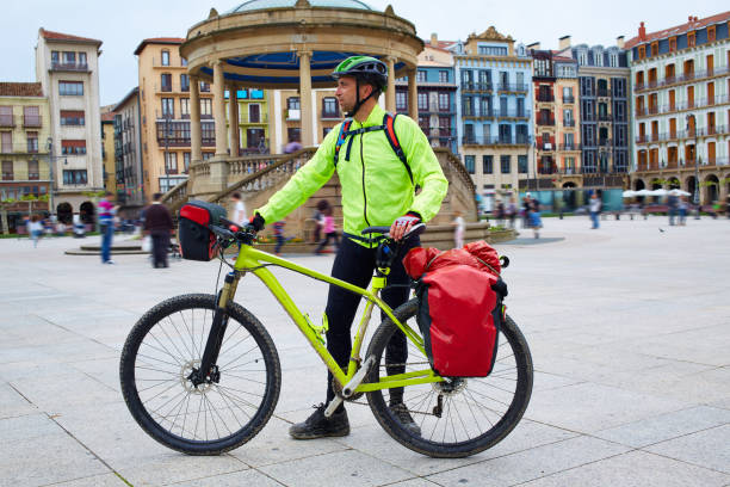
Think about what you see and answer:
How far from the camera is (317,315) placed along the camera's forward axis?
8.70 metres

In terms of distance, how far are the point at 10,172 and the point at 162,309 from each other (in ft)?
249

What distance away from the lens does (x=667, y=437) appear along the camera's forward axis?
3.91 metres

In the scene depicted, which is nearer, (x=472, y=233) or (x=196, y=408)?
(x=196, y=408)

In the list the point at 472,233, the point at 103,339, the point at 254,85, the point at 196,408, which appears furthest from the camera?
the point at 254,85

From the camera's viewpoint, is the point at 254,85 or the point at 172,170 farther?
the point at 172,170

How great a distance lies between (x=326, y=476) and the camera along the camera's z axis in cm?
348

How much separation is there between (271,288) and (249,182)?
66.3 ft

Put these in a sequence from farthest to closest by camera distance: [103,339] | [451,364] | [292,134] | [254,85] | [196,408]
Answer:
1. [292,134]
2. [254,85]
3. [103,339]
4. [196,408]
5. [451,364]

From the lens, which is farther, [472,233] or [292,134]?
[292,134]

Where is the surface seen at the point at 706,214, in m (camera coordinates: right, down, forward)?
(23.40, -2.00, 53.59)

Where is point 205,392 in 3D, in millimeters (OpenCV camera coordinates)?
(-800, 746, 3930)

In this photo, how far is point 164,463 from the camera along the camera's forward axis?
147 inches

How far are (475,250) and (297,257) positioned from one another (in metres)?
16.8

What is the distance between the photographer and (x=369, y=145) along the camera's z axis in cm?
409

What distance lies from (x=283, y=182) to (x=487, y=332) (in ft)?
66.7

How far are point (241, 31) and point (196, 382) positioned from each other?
21.1 metres

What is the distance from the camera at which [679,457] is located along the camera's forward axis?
3592mm

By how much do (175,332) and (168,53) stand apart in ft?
256

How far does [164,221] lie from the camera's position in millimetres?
17031

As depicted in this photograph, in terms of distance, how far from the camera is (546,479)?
11.1 feet

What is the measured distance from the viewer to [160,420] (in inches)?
157

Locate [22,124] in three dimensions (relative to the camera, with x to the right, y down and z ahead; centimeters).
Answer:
(-3177, -1099, 7250)
